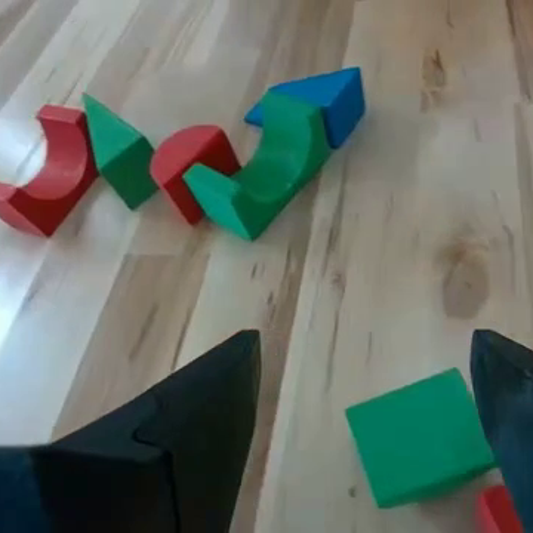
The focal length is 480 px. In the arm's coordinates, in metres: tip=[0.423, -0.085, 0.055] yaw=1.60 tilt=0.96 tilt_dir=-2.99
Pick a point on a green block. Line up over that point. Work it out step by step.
Green block: at (424, 450)
Going straight down, the gripper lands at: (387, 412)
Error right in the picture ~ 0.010 m
Error up in the picture ~ -0.011 m
Picture right, in the arm's axes = (cos(yaw), sin(yaw)) = (cos(1.60), sin(1.60)) = (-0.029, 1.000)
Picture up, in the arm's axes = (-sin(yaw), cos(yaw)) = (-1.000, -0.029)
Move = error right * picture right + error up * picture up = 0.010 * (-0.029, 1.000) + (-0.011) * (-1.000, -0.029) = (0.011, 0.010) m
New position = tip + move = (0.423, -0.085) + (0.011, 0.010) = (0.434, -0.075) m
Distance to move = sqrt(0.011**2 + 0.010**2) = 0.015 m
Lined up before the move (within 0.02 m)? 0.015 < 0.02, so yes
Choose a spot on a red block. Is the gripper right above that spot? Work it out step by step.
Red block: at (33, 206)
Going straight down, the gripper lands at: (387, 412)
Error right in the picture ~ -0.159 m
Error up in the picture ~ 0.107 m
Picture right, in the arm's axes = (cos(yaw), sin(yaw)) = (cos(1.60), sin(1.60)) = (-0.029, 1.000)
Picture up, in the arm's axes = (-sin(yaw), cos(yaw)) = (-1.000, -0.029)
Move = error right * picture right + error up * picture up = -0.159 * (-0.029, 1.000) + 0.107 * (-1.000, -0.029) = (-0.102, -0.162) m
New position = tip + move = (0.423, -0.085) + (-0.102, -0.162) = (0.321, -0.247) m
Distance to move = sqrt((-0.102)**2 + (-0.162)**2) = 0.191 m
Lined up (within 0.02 m)? 0.191 >= 0.02, so no
